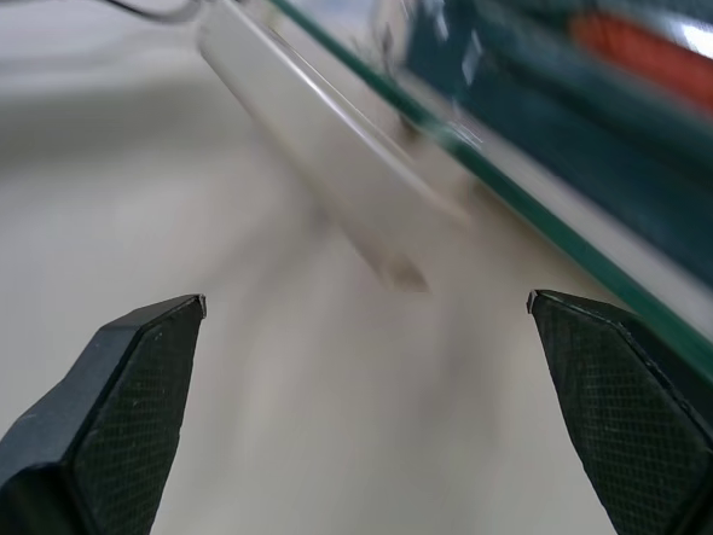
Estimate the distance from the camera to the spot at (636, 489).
68 millimeters.

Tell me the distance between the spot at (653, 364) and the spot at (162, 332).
75 millimeters.

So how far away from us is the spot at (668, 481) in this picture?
62 millimeters.

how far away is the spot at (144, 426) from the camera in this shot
70 millimeters.

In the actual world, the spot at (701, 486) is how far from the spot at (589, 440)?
22 millimeters.

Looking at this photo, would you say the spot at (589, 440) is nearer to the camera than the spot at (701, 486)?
Nope.

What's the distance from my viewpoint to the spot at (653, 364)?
67 millimeters.

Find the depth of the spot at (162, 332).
78 millimeters.

